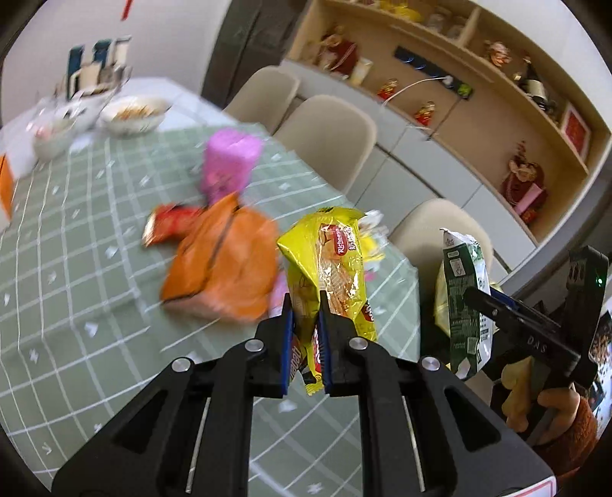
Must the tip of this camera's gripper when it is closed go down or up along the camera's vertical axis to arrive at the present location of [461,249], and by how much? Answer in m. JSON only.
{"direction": "up", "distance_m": 0.029}

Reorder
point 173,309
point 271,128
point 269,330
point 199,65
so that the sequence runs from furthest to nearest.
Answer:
point 199,65
point 271,128
point 173,309
point 269,330

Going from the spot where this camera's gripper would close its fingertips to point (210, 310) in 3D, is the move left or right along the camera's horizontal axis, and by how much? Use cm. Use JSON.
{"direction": "left", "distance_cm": 9.4}

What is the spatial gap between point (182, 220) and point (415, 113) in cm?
127.8

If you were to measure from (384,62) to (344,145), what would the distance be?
0.710 m

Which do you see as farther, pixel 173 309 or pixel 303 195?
pixel 303 195

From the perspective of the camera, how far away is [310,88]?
3.488 ft

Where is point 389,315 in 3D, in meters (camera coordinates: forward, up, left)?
(0.335, -0.111, -0.133)

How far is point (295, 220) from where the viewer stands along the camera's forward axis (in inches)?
15.52

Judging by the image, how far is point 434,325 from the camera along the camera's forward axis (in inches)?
18.81

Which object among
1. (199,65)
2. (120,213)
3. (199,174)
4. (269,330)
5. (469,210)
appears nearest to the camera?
(269,330)

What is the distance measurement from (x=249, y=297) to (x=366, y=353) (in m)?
0.192

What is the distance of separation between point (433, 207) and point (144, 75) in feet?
6.604

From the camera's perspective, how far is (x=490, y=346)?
0.175m

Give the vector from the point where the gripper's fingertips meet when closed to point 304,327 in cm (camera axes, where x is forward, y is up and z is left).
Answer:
(-2.5, -0.5, -0.1)

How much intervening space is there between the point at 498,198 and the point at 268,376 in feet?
3.620

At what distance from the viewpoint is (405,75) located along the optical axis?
960 mm

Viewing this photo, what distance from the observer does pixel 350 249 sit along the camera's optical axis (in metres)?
0.133

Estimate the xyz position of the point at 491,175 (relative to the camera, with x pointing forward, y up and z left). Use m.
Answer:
(0.916, 0.366, -1.001)

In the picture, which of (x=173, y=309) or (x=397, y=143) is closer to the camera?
(x=173, y=309)

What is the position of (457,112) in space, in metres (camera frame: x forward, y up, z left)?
(0.896, 0.689, -0.811)

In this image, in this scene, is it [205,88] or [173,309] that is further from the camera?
[205,88]

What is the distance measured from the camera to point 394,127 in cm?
91.1

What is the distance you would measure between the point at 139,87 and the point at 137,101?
37.9 cm

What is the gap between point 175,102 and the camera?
1.858 ft

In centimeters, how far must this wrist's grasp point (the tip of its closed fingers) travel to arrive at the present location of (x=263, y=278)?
14.1

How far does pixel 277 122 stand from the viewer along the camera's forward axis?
3.525 ft
